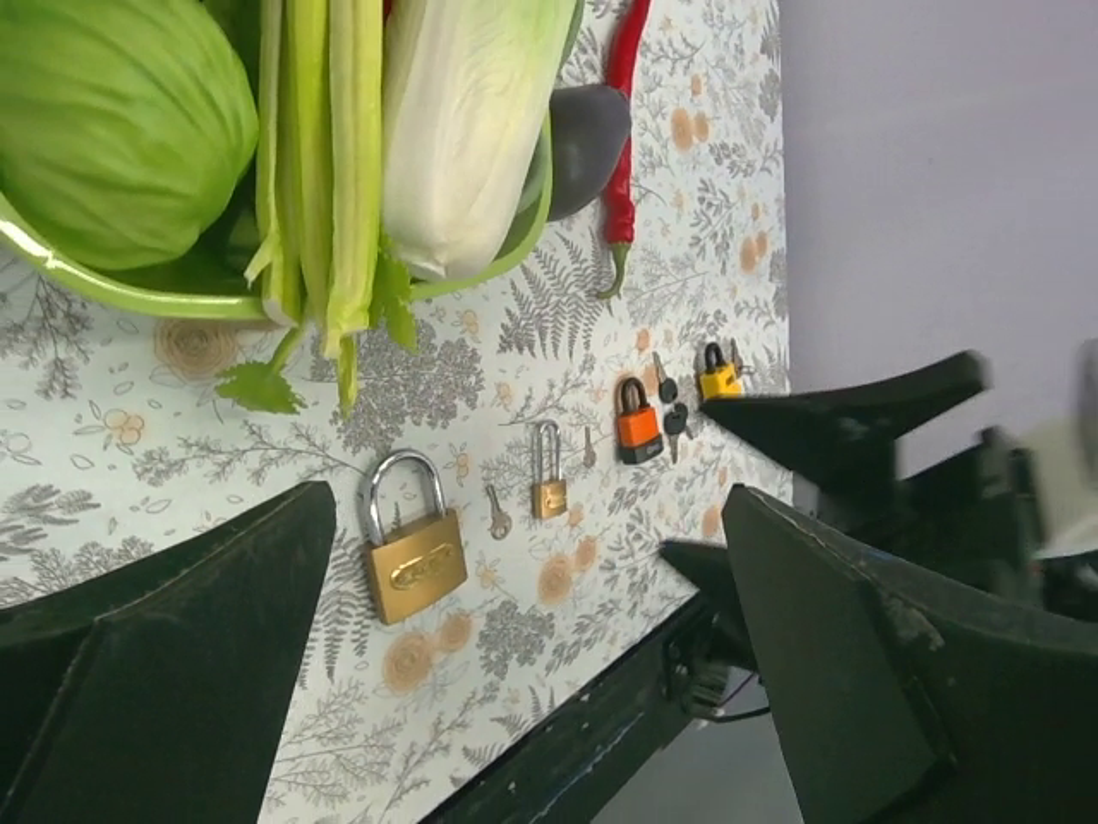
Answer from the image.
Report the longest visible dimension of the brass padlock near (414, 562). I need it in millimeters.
99mm
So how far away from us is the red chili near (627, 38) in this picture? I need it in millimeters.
539mm
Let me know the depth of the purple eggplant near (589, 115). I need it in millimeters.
429mm
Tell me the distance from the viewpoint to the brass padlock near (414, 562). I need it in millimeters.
411mm
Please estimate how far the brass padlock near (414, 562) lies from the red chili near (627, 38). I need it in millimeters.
440mm
